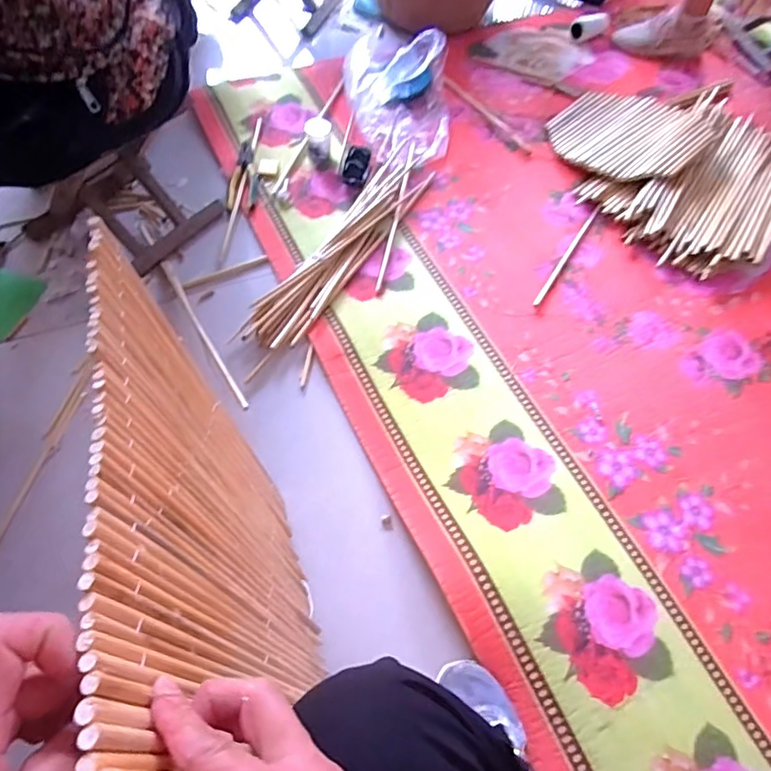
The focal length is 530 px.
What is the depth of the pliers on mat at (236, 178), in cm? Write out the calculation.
Endpoints: (241, 143), (232, 209)
True size ≈ 14.3 cm
Apparent size = √((241 − 232)² + (209 − 143)²) = 67 px
Depth = focal length × true size ÷ apparent size = 530 × 14.3 ÷ 67 = 113.1 cm
